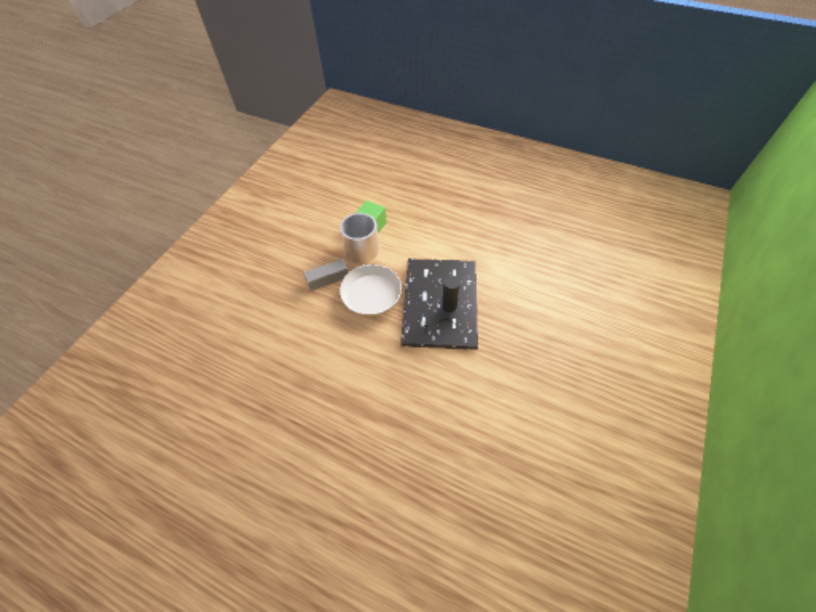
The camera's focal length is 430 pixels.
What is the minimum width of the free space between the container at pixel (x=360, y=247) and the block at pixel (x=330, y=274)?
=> 19 mm
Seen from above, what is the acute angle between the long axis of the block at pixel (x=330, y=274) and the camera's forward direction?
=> 67 degrees
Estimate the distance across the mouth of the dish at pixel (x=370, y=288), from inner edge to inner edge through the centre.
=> 103 mm
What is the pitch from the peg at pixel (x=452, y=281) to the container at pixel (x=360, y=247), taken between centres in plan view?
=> 207 mm
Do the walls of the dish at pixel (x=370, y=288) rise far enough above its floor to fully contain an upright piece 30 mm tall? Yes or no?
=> no
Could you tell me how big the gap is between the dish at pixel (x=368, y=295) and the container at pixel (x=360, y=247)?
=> 24 mm
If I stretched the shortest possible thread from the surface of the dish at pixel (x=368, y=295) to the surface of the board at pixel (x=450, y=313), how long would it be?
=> 9 mm
